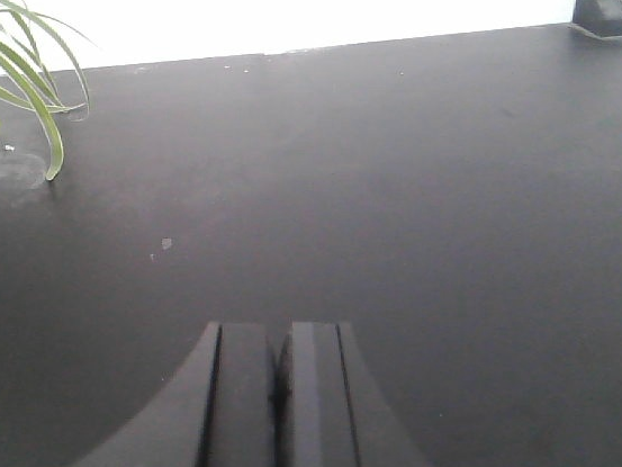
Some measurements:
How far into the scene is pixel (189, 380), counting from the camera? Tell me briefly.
Close to 0.092 m.

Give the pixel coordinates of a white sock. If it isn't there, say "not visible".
not visible

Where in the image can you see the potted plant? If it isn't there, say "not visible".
(15, 54)

